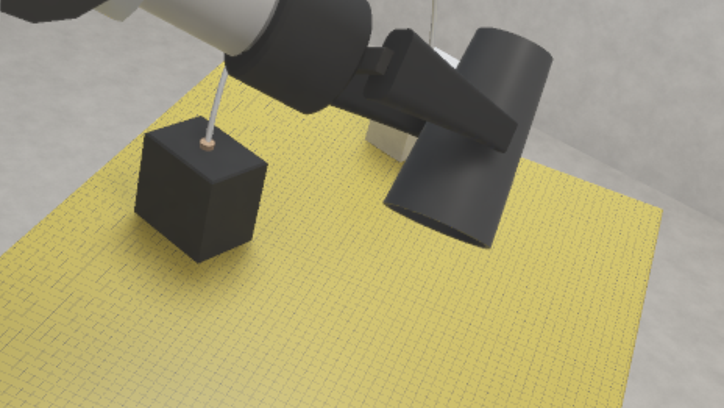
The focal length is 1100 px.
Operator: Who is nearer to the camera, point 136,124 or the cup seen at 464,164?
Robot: the cup seen at 464,164
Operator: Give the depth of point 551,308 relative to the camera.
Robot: about 105.8 centimetres
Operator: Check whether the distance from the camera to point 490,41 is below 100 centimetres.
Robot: yes
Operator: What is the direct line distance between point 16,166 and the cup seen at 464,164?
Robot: about 215.6 centimetres
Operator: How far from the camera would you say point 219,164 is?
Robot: about 96.3 centimetres
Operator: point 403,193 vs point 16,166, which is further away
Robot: point 16,166
